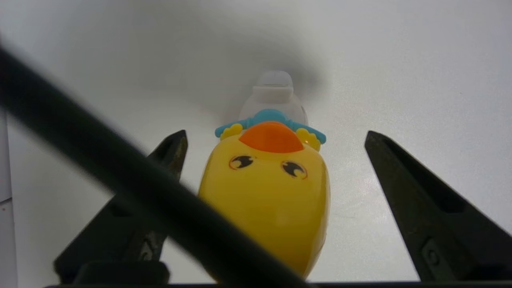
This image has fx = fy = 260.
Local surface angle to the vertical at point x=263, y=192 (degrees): 47
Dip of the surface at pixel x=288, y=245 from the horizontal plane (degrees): 24
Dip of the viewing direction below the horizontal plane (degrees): 75
